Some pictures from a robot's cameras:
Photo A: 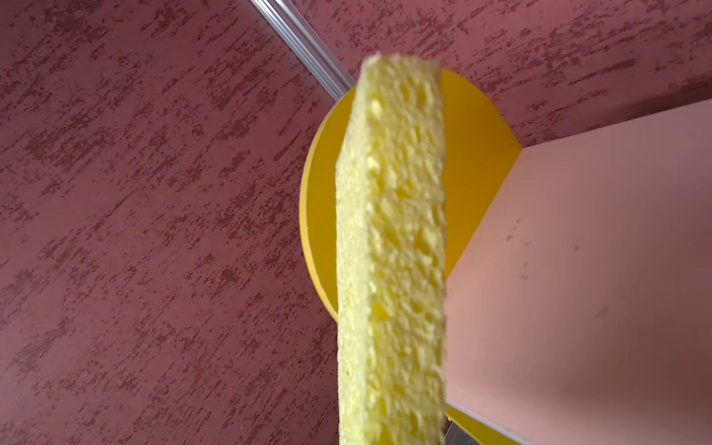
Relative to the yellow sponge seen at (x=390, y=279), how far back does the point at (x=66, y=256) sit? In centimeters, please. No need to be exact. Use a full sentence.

The distance from the camera to the point at (x=66, y=256) minus the distance to the yellow sponge seen at (x=390, y=279) comes out to 41cm.

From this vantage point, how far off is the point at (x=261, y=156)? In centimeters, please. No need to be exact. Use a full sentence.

The camera is separated from the point at (x=261, y=156) by 59cm.

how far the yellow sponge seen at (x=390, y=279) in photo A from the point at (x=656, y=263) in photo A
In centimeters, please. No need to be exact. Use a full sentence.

The distance separating the yellow sponge seen at (x=390, y=279) in photo A and the point at (x=656, y=263) in photo A is roughly 15cm.

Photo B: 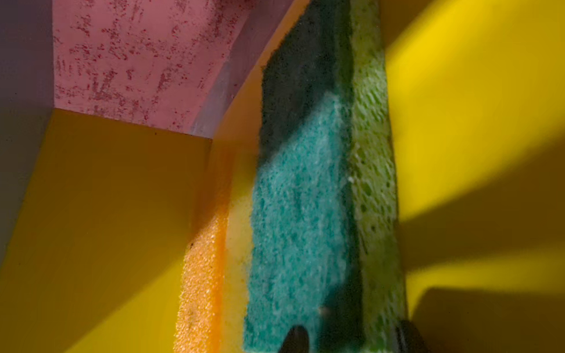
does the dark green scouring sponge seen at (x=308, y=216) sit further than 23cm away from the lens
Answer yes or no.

No.

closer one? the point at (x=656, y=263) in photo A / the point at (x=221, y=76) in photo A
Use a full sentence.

Out of the point at (x=656, y=263) in photo A and the point at (x=221, y=76) in photo A, closest to the camera is the point at (x=656, y=263) in photo A.

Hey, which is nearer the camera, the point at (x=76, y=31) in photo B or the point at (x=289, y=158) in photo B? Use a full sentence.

Looking at the point at (x=76, y=31) in photo B and the point at (x=289, y=158) in photo B, the camera sits closer to the point at (x=289, y=158) in photo B.

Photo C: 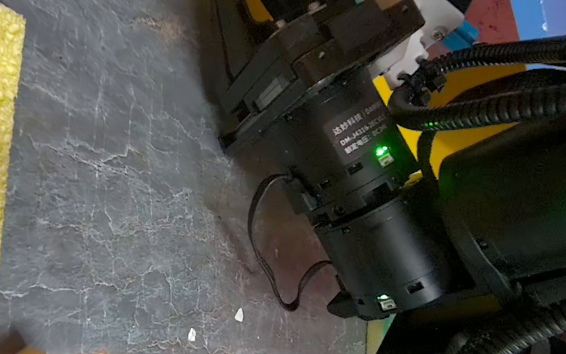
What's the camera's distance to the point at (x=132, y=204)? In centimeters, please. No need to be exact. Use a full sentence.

From where the picture was taken, the point at (x=132, y=204) is about 22cm away.

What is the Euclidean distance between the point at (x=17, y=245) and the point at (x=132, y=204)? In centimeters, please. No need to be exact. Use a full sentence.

Going straight from the point at (x=17, y=245) to the point at (x=132, y=204) covers 7cm.

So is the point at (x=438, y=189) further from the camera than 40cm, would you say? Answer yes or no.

No.

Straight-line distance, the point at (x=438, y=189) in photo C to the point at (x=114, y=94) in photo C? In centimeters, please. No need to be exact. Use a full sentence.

The point at (x=438, y=189) in photo C and the point at (x=114, y=94) in photo C are 16cm apart.

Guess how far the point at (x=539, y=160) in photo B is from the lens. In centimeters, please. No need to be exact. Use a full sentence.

The z-distance from the camera to the point at (x=539, y=160) in photo B is 7cm.

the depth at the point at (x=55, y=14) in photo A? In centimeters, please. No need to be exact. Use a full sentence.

The distance between the camera and the point at (x=55, y=14) in photo A comes out to 50cm.

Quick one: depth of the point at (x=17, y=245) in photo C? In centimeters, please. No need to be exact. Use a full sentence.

The point at (x=17, y=245) in photo C appears at a camera distance of 16cm.

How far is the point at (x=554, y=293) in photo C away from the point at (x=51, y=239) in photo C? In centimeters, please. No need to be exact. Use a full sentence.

In the real scene, the point at (x=554, y=293) in photo C and the point at (x=51, y=239) in photo C are separated by 20cm, point to point.

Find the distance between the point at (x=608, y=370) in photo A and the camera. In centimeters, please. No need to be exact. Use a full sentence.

The range from the camera to the point at (x=608, y=370) in photo A is 14cm.

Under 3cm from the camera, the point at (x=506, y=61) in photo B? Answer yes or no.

No.

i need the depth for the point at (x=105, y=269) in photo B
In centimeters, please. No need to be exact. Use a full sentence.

From the lens, the point at (x=105, y=269) in photo B is about 31cm away.

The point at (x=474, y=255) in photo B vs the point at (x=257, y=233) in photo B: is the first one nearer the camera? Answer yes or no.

Yes.

